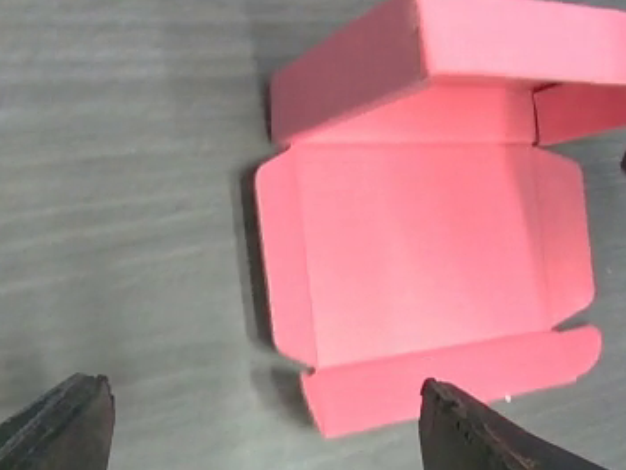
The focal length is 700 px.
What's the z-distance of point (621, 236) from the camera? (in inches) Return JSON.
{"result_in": 12.9}
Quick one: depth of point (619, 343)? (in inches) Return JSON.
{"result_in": 12.6}
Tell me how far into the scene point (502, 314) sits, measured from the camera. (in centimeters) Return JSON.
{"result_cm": 28.8}
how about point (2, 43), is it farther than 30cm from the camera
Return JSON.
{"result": false}
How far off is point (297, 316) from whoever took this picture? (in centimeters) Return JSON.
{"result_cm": 23.8}
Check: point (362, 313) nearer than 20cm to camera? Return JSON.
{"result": false}
